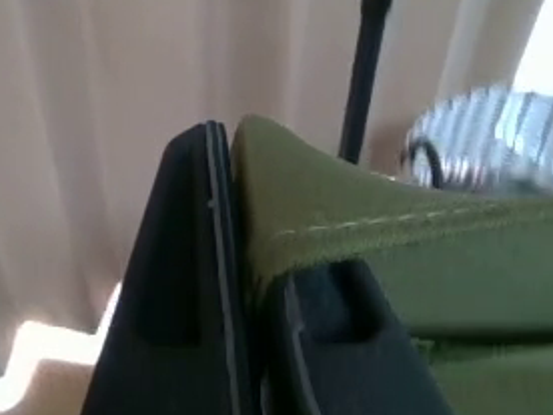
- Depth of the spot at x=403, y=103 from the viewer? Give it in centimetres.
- 121.7 cm
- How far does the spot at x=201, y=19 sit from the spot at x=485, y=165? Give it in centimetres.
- 48.5 cm
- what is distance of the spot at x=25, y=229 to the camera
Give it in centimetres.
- 89.9 cm
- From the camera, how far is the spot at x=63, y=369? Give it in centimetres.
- 111.4 cm
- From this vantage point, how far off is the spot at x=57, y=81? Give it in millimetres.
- 778 mm
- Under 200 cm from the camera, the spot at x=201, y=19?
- Yes
